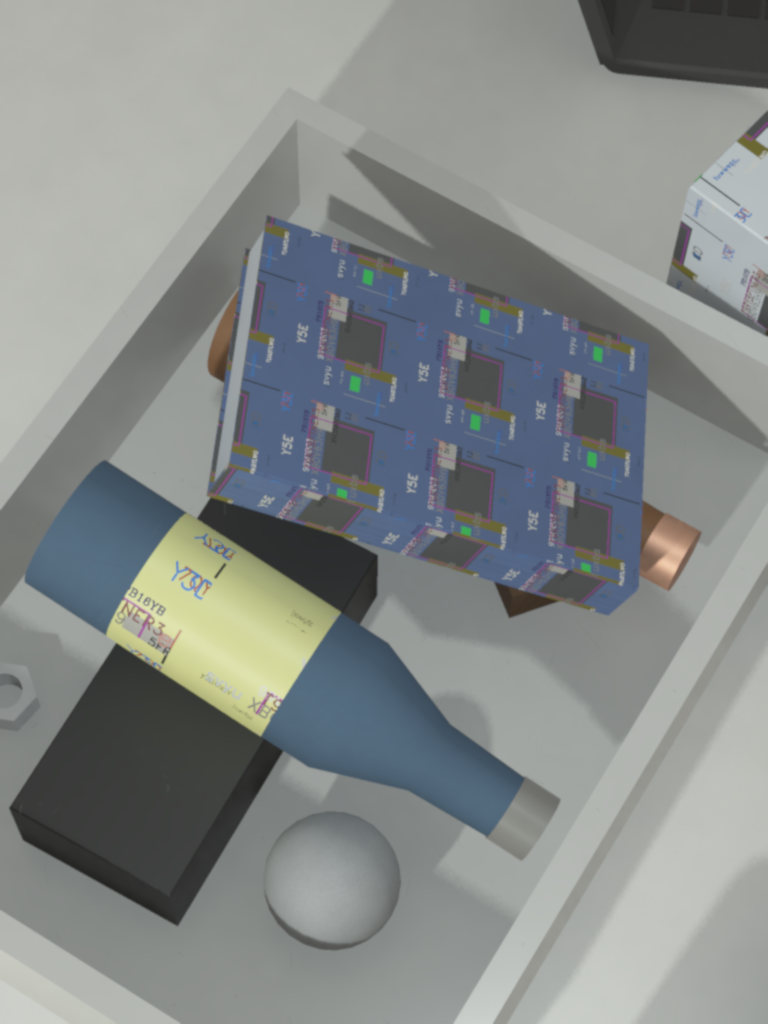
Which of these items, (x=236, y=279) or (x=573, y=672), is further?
(x=236, y=279)

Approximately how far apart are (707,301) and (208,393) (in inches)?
9.25

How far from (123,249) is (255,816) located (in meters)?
0.294

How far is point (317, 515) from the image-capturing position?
94.9cm

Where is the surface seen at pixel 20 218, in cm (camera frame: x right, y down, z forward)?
(-17.7, -14.3, 113.9)

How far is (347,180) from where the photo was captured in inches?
43.13

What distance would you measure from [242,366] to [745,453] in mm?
261

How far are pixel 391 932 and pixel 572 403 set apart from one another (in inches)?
9.37

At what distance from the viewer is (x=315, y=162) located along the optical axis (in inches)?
43.24

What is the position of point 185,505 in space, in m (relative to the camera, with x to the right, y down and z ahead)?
(-0.091, -0.003, 1.071)

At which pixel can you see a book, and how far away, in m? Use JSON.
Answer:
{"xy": [433, 419], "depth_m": 0.973}

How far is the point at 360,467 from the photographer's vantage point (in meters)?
0.947

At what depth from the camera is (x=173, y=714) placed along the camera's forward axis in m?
0.979

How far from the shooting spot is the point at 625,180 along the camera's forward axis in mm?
1152

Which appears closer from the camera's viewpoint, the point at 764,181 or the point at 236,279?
the point at 764,181

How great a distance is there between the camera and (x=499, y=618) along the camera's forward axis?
1049 mm

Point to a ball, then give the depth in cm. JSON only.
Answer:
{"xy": [332, 880], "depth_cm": 94.0}

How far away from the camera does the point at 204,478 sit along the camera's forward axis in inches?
42.40
